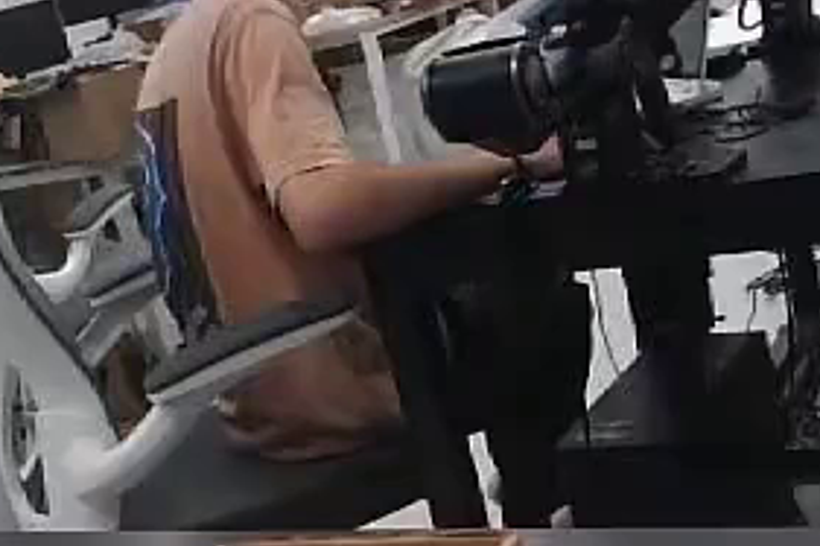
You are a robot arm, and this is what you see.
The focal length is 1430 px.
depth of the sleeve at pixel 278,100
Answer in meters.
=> Roughly 1.575m
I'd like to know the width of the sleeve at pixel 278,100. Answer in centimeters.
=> Roughly 10.0cm
